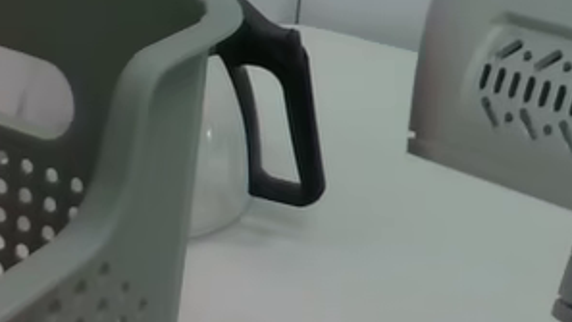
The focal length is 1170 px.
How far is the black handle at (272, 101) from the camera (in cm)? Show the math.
Real size: about 11.1 cm
Edges: (246, 1), (299, 204)
Size in the image = sqrt((299 - 246)^2 + (204 - 1)^2) = 210 px
Depth = focal length * real size / size in the image = 1170 * 11.1 / 210 = 61.8 cm
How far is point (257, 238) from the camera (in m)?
0.609
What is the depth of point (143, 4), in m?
0.348
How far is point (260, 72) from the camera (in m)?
0.825
